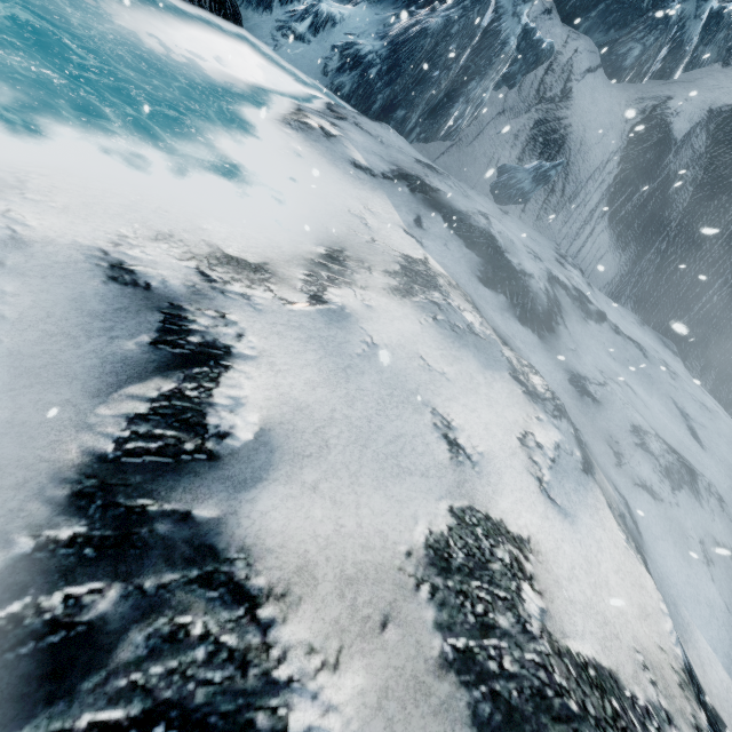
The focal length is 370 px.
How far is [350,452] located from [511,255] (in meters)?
6.66

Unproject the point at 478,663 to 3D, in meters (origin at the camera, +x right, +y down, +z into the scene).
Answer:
(0.54, 1.42, 1.75)

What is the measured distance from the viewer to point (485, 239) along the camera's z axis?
7402 millimetres

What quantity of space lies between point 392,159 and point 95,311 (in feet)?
25.8

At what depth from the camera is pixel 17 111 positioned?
3363 millimetres

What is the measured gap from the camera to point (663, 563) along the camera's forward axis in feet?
13.3

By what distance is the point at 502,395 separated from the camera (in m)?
3.74

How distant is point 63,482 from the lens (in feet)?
5.46

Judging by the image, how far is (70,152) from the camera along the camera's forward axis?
10.7ft

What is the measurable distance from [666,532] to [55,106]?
27.5 feet

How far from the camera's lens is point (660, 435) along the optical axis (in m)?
6.52

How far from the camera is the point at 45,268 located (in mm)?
2279

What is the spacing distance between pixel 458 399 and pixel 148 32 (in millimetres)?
8381

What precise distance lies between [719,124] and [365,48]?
1432 centimetres

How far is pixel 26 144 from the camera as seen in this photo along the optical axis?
3.08 metres

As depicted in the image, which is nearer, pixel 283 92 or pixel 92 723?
pixel 92 723

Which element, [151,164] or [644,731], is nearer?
[644,731]

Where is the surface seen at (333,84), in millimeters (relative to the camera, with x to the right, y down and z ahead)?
(-943, -8154, 10586)

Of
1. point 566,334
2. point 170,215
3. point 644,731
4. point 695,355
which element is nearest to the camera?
point 644,731

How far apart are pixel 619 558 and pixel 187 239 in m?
4.53

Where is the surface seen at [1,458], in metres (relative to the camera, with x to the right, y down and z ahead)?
(-1.64, 0.41, 1.65)

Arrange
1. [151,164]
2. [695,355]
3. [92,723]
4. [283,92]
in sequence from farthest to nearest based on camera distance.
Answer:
1. [695,355]
2. [283,92]
3. [151,164]
4. [92,723]

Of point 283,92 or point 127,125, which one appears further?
point 283,92
